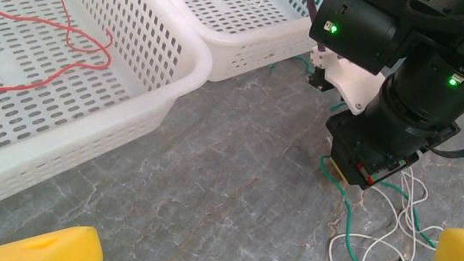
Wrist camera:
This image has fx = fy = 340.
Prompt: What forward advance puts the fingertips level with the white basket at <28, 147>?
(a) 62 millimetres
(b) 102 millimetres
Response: (b)

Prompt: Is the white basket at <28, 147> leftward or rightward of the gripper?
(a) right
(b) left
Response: (b)

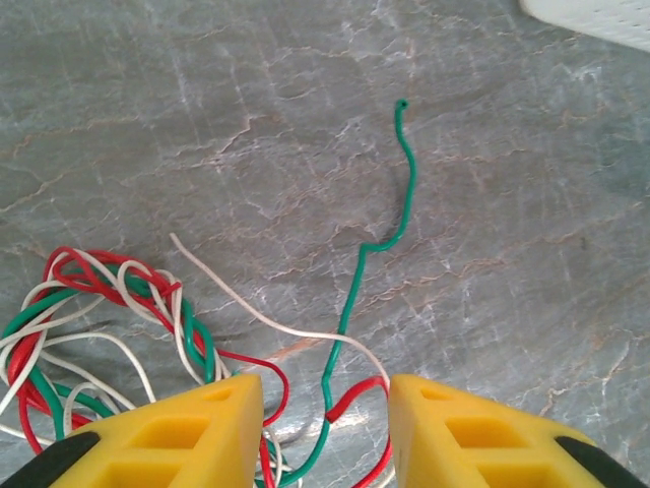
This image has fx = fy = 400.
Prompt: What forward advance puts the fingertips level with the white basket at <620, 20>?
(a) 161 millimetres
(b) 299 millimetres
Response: (a)

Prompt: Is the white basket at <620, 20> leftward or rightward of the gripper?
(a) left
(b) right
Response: (b)

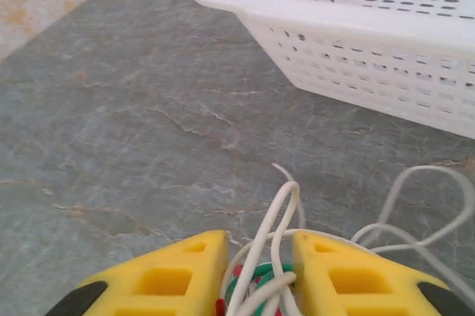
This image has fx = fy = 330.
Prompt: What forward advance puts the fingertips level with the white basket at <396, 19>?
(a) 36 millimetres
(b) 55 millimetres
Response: (b)

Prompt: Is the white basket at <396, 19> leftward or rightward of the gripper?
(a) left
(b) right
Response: (b)

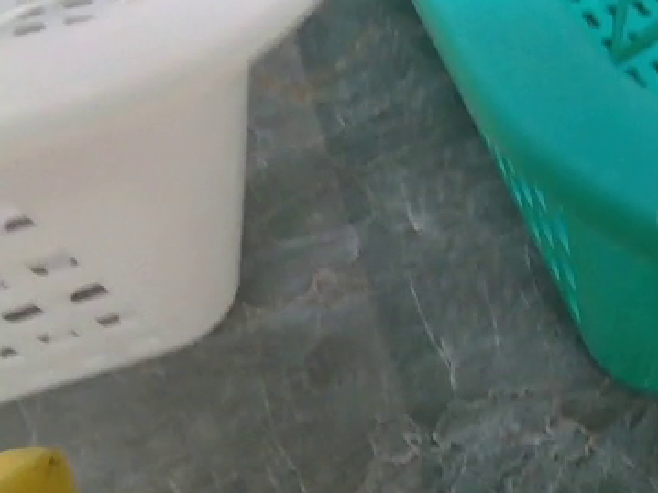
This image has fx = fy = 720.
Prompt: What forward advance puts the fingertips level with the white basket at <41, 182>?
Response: 10 millimetres

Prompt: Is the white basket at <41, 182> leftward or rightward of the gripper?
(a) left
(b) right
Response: (a)

